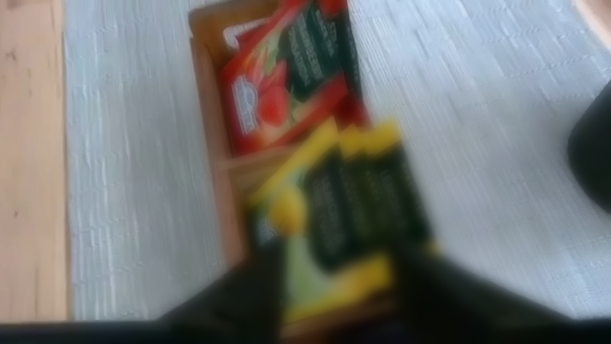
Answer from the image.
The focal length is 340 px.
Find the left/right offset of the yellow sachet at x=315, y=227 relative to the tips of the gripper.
Best guess: 8 millimeters left.
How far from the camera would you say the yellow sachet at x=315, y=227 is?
Looks like 142 millimeters.
